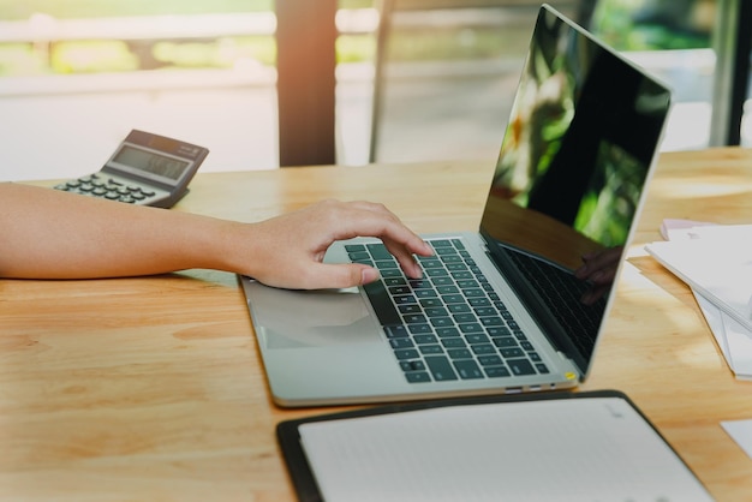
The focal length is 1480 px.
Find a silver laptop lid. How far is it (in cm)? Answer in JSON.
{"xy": [574, 167], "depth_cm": 111.4}
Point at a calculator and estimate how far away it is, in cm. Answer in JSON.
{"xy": [143, 172], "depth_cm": 136.2}
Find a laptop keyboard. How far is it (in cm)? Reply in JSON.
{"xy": [445, 316], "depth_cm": 111.1}
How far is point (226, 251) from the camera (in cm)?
116.8
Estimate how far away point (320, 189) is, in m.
1.402
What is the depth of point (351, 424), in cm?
97.2
